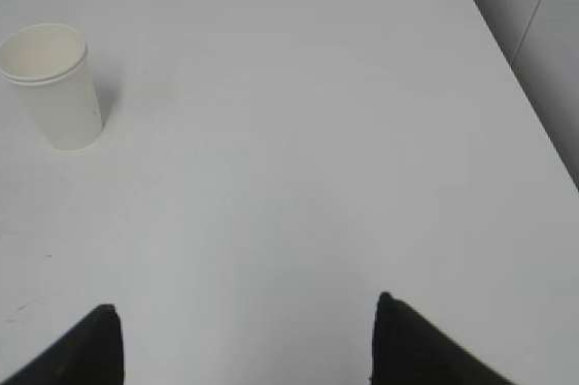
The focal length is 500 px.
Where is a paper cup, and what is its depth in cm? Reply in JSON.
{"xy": [50, 86], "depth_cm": 40.0}
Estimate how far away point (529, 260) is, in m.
0.385
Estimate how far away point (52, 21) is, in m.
0.583
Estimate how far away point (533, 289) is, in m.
0.371
